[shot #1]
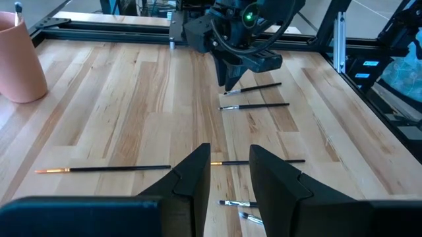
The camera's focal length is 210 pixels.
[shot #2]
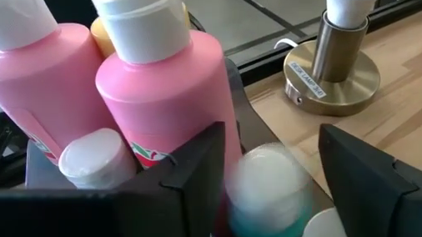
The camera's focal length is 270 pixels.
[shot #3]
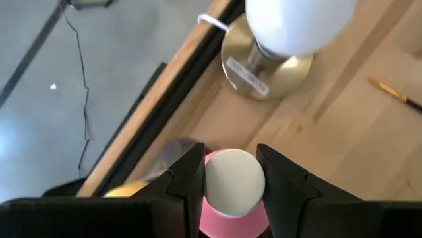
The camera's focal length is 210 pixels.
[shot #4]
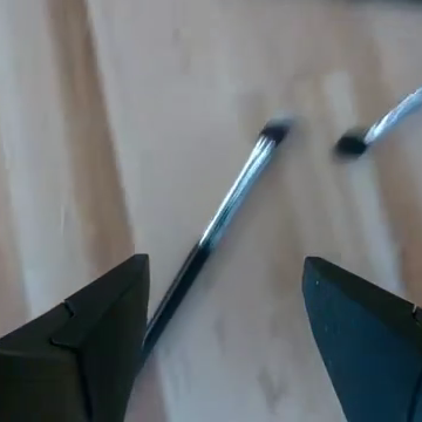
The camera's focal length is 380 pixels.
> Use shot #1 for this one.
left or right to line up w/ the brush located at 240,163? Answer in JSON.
{"estimate": "right"}
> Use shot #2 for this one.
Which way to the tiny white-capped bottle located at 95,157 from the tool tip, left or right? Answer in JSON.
{"estimate": "left"}
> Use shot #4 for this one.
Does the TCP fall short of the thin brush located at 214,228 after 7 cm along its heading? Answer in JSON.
{"estimate": false}
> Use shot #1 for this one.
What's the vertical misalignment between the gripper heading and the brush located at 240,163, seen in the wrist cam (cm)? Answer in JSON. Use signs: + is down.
{"down_cm": 11.0}
